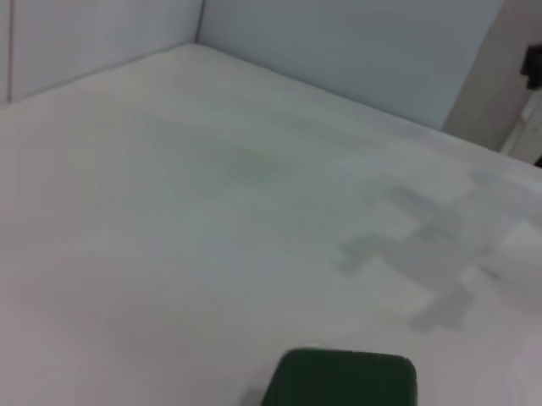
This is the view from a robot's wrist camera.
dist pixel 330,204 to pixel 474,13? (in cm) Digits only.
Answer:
38.1
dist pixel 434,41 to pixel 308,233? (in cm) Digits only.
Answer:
41.7
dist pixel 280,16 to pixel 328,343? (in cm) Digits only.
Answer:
54.8
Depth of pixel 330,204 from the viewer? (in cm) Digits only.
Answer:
47.4
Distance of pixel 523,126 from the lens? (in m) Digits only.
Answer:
1.678
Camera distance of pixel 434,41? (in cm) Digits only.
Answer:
70.0
